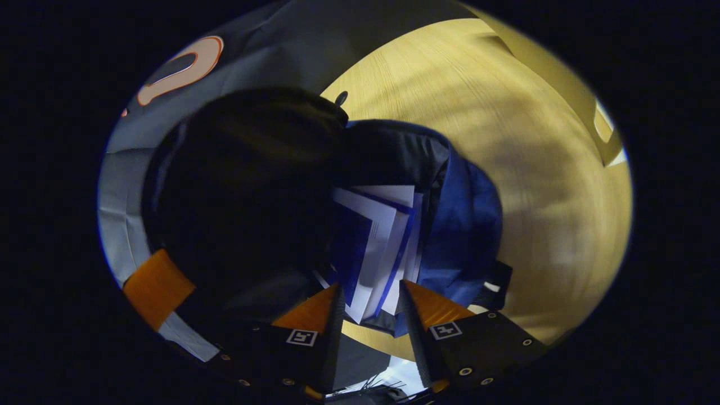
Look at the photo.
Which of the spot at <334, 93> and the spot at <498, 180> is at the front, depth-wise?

the spot at <498, 180>

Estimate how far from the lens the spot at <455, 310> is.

8.4 centimetres

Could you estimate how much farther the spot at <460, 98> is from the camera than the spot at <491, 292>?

3.8 centimetres

